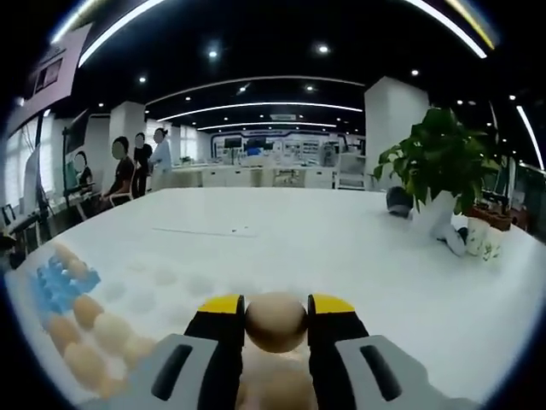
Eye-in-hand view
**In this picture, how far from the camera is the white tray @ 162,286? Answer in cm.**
Close to 20.7 cm.

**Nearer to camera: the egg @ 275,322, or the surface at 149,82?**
The egg @ 275,322 is closer.

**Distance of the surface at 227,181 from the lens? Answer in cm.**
Roughly 262.2 cm.

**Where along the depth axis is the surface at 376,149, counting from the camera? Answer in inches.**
It's roughly 117.8 in from the lens.

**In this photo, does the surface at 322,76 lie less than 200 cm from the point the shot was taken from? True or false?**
False

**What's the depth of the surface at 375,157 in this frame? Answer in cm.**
Maybe 307.0 cm.

